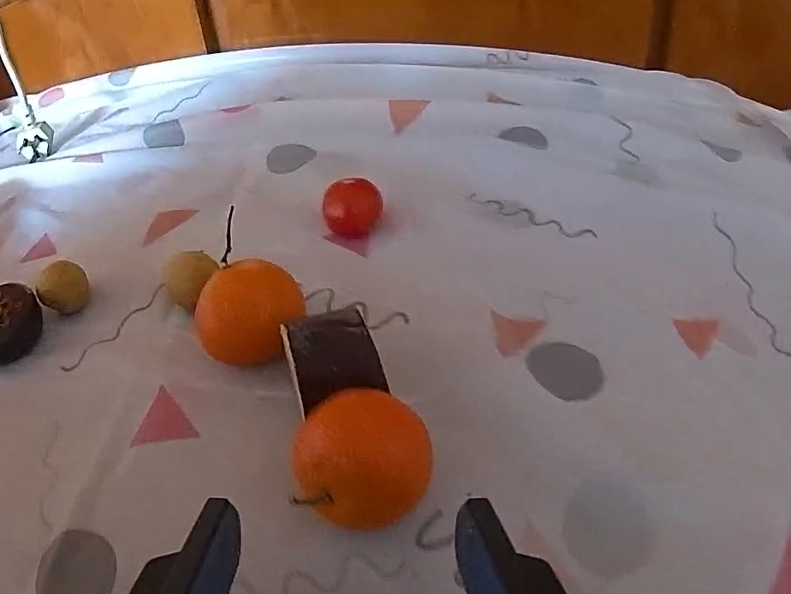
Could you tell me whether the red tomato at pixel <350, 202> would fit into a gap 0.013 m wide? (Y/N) N.
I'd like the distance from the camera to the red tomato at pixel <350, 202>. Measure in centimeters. The depth is 23.5 cm.
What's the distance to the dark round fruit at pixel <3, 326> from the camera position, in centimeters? 19.7 cm from the camera.
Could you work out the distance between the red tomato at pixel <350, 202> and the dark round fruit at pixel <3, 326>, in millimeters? Estimated: 168 mm.
